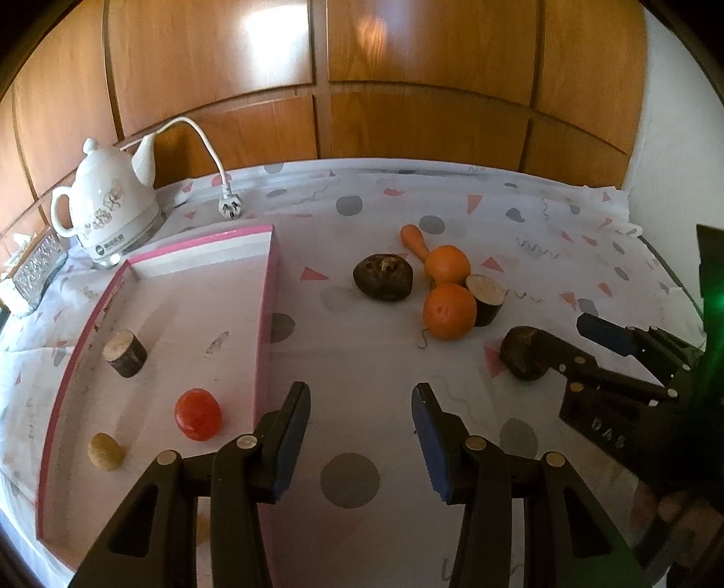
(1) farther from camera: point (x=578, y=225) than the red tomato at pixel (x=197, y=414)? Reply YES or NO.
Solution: YES
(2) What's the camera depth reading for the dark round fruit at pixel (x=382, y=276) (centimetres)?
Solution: 21.3
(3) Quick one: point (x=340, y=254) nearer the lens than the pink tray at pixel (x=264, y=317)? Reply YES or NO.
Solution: NO
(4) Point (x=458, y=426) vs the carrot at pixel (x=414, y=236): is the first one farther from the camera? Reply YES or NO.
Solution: NO
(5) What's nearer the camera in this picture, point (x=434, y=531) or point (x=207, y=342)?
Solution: point (x=434, y=531)
